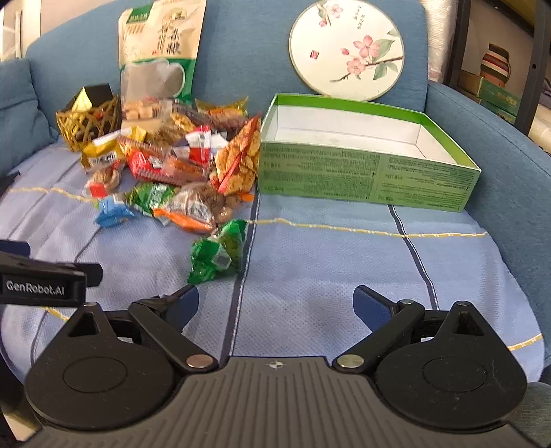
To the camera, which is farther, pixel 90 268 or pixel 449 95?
pixel 449 95

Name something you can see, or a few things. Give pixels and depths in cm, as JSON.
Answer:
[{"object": "round floral fan", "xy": [346, 51], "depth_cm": 36.4}, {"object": "open green box", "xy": [364, 151], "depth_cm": 25.1}]

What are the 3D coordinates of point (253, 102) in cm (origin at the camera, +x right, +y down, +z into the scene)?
(-4.7, -22.6, 43.9)

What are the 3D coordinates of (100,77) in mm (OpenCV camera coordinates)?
(-395, -327, 397)

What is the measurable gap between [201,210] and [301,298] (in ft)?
0.354

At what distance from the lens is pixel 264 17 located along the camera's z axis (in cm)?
36.0

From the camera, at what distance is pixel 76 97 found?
0.328m

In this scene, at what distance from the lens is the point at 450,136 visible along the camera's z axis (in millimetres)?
312

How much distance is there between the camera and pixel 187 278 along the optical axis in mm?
191

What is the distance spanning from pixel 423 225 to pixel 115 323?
0.987 feet

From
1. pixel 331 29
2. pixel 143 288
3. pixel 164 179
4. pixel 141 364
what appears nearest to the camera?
pixel 141 364

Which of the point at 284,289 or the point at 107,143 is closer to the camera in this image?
the point at 284,289

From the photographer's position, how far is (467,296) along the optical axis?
185mm

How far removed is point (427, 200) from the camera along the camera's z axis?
282 mm

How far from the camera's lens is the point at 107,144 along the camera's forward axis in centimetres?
27.2

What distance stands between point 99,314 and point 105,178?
0.876ft

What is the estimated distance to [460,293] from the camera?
18.7 cm

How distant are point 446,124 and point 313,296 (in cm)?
38.7
